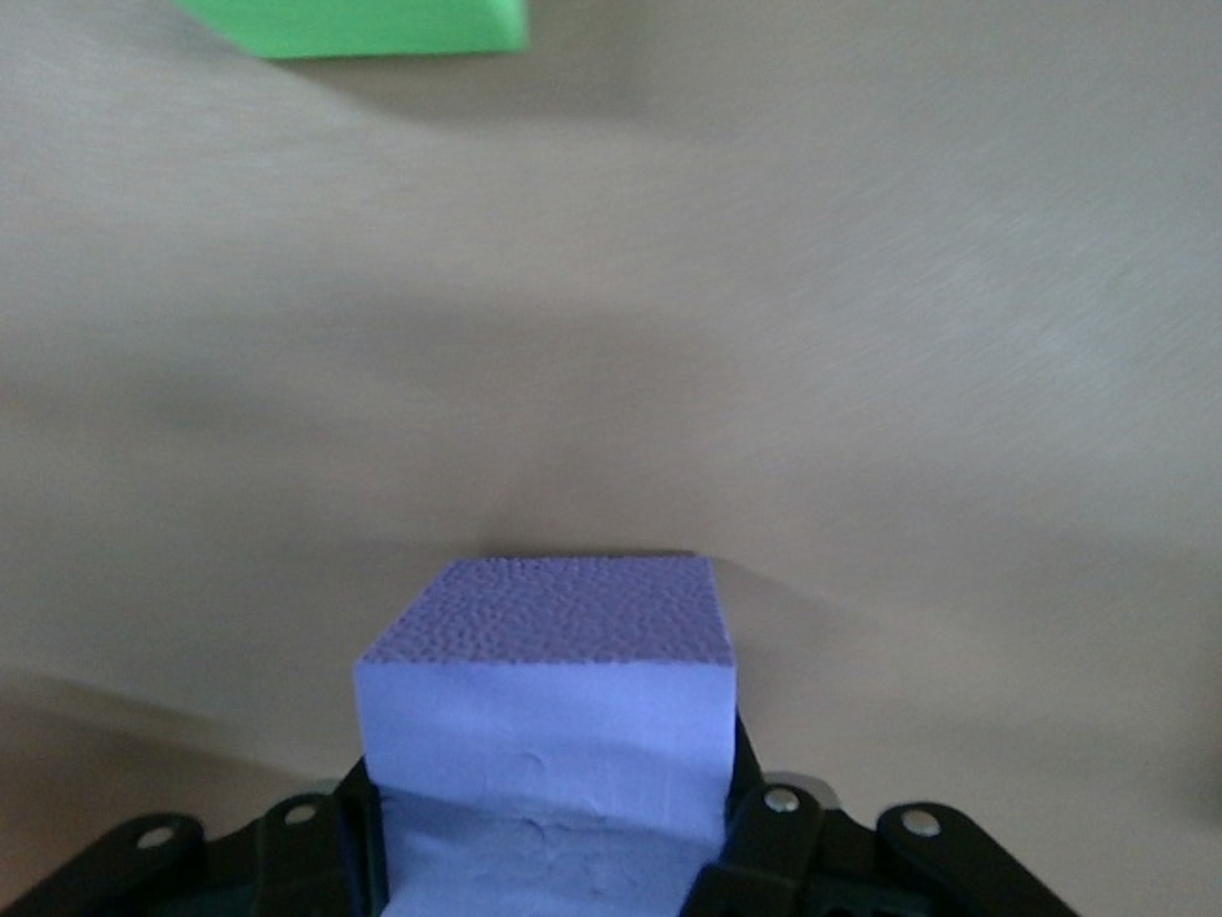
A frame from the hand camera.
To fit around the purple foam cube @ 558,686, the fingers should spread 5.7 cm.
The camera depth at the purple foam cube @ 558,686 is 10.9 cm.
